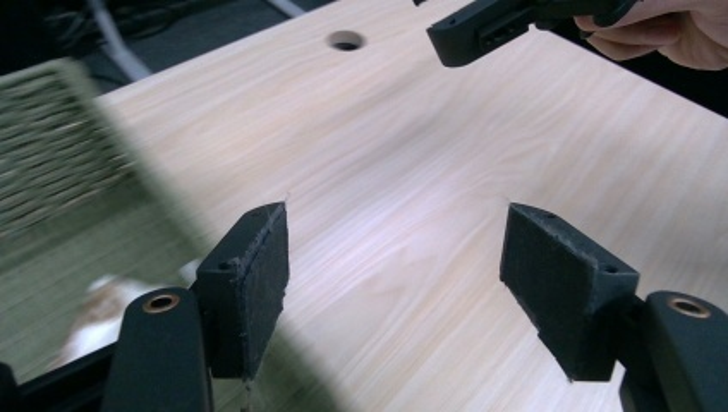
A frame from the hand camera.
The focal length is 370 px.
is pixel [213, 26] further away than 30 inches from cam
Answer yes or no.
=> Yes.
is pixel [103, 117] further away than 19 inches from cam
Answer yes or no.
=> No.
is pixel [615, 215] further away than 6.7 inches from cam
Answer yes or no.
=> Yes.
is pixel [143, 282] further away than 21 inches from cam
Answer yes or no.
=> No.
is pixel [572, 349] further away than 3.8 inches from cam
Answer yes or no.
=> No.
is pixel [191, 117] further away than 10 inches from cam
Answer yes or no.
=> Yes.
